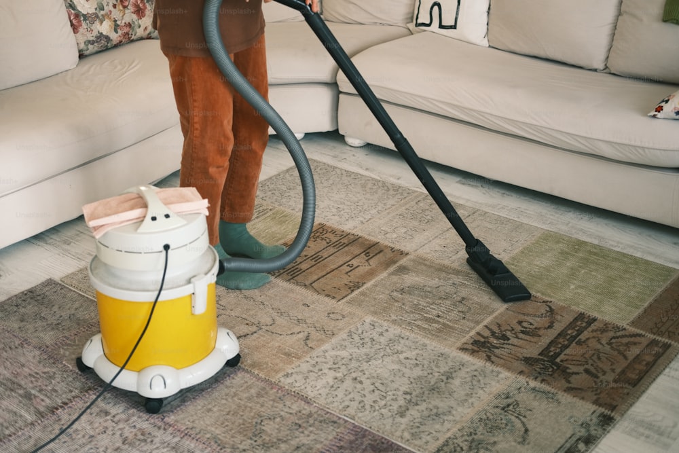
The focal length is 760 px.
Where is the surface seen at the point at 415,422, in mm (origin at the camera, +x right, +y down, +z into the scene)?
(169, 437, 1688)

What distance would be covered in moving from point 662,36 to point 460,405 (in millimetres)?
1693

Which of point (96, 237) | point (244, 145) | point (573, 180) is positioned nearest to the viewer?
point (96, 237)

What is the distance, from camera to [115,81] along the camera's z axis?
2.71 m

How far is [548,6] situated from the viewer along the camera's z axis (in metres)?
2.95

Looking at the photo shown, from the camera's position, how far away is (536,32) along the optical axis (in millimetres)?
3002

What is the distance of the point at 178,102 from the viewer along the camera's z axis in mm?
1947

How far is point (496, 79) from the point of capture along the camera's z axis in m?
2.77

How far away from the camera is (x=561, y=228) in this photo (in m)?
2.59

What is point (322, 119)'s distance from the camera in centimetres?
319

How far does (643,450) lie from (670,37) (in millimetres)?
1650

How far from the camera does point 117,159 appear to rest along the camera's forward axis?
259cm

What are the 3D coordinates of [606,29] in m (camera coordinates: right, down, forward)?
(1.01, -0.75, 2.87)

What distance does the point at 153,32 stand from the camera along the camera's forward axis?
329cm

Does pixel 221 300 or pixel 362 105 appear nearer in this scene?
pixel 221 300

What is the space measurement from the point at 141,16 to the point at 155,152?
0.75m

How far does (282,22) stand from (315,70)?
0.59 m

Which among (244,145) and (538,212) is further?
(538,212)

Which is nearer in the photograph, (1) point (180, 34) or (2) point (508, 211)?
(1) point (180, 34)

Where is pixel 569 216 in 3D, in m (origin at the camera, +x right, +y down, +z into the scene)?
(0.81, -0.04, 2.68)

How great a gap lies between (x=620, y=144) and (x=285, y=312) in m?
1.22

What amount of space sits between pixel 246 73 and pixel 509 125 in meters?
1.06

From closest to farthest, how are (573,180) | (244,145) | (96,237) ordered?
(96,237), (244,145), (573,180)
